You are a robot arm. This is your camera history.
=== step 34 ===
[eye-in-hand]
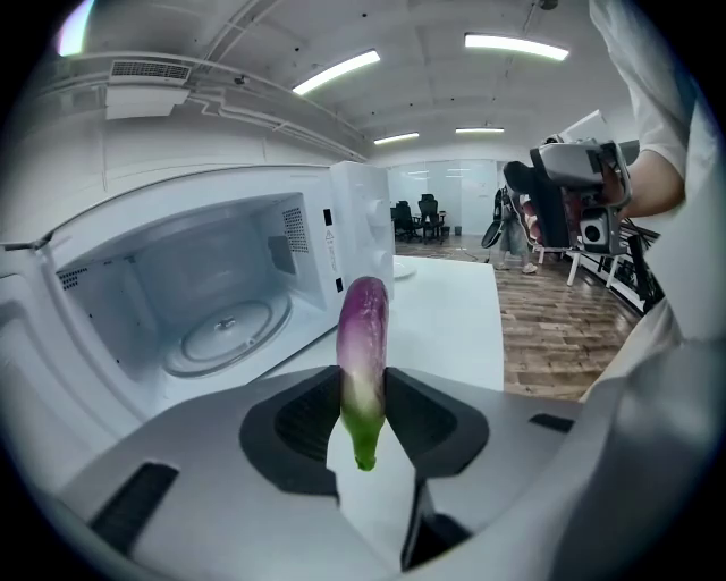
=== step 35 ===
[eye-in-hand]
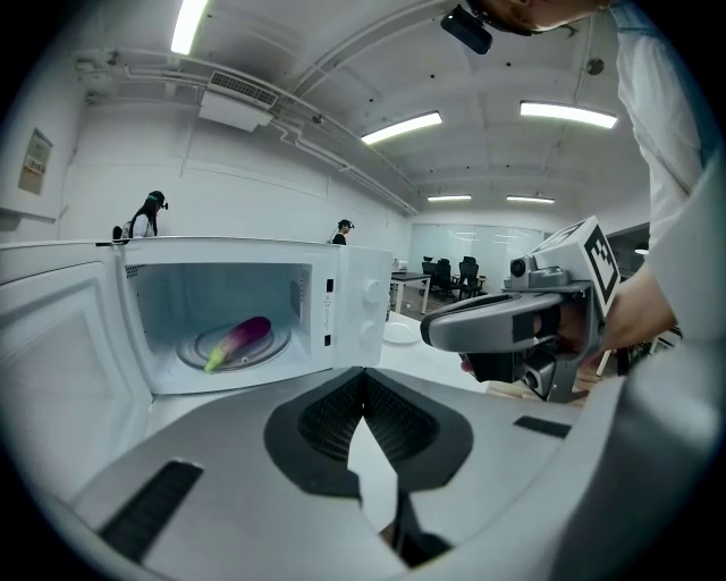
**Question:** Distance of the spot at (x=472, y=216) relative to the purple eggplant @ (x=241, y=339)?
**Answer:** 5563 mm

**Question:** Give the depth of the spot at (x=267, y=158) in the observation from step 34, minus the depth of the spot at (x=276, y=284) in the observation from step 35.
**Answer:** 1830 mm

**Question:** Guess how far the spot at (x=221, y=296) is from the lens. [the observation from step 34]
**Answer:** 343 mm

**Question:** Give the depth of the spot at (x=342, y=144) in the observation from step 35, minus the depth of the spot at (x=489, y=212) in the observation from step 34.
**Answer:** -1222 mm

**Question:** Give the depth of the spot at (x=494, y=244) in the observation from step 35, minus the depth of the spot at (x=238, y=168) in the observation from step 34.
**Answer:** 3791 mm

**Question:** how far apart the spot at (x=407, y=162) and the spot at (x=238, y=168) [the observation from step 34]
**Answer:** 5451 mm

